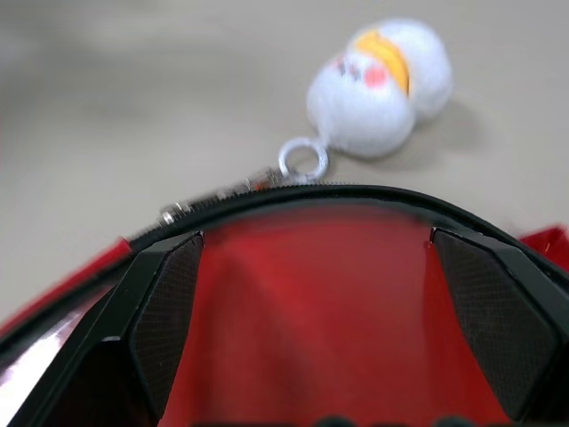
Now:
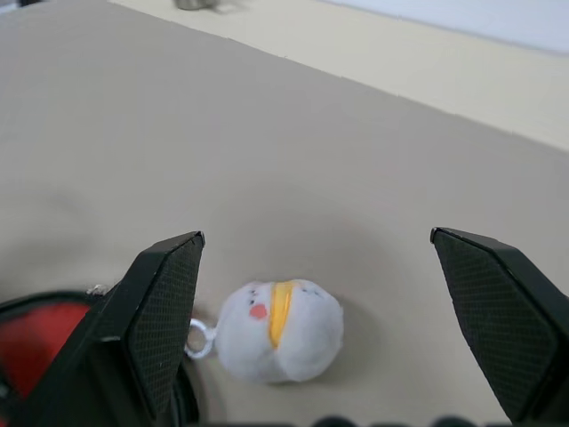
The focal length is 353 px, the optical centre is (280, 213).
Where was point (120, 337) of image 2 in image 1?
on the gripper
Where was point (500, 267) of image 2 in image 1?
on the gripper
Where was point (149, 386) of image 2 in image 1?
on the gripper
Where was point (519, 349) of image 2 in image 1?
on the gripper
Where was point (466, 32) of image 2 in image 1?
out of view
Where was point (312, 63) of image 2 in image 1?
out of view
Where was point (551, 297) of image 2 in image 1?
on the gripper
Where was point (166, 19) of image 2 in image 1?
out of view
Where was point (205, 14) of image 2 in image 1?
out of view
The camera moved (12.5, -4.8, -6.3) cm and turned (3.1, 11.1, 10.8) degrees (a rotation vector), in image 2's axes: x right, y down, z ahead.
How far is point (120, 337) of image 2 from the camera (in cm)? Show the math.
Match in image 1: it moves with the camera, so can't triangulate
Depth by eye ≈ 5.8 cm
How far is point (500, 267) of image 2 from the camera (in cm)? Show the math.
Match in image 1: it moves with the camera, so can't triangulate
Depth by eye ≈ 7.3 cm
